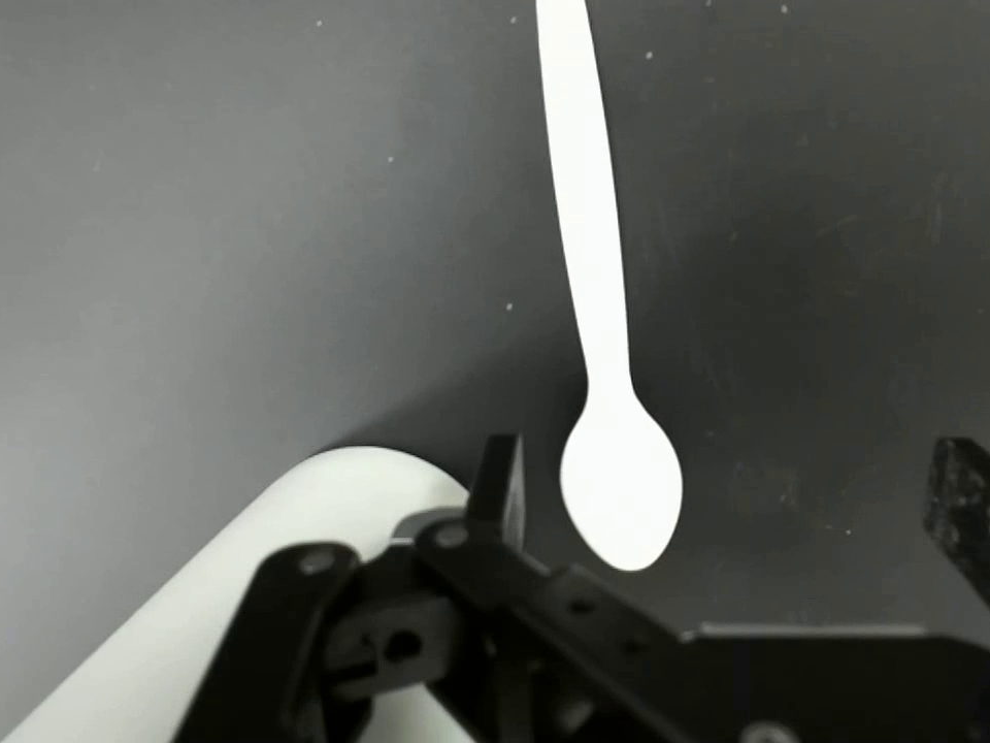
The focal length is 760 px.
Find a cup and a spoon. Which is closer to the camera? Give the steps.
Cup: pixel (171, 640), depth ≈ 13.3 cm
Spoon: pixel (599, 279), depth ≈ 18.3 cm
Depths: 13.3 < 18.3
Answer: cup
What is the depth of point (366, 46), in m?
0.17
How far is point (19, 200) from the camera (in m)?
0.18
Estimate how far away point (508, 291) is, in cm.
18.6
